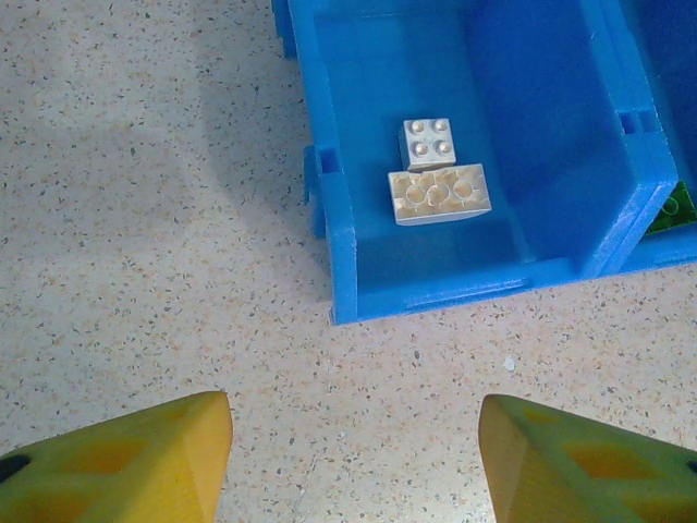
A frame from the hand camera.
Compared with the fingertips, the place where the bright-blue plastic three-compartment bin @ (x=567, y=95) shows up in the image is higher.
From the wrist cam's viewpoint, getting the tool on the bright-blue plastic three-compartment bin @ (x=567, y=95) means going up.
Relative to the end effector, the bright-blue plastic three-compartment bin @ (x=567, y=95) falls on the right.
